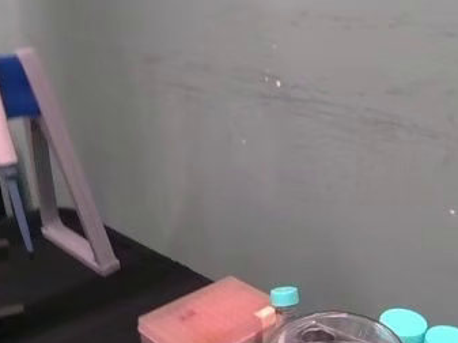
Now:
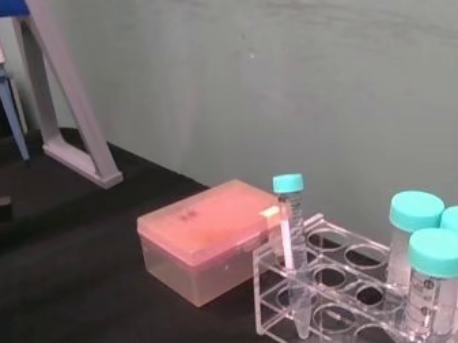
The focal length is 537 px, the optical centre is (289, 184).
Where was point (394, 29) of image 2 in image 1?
[378, 132]
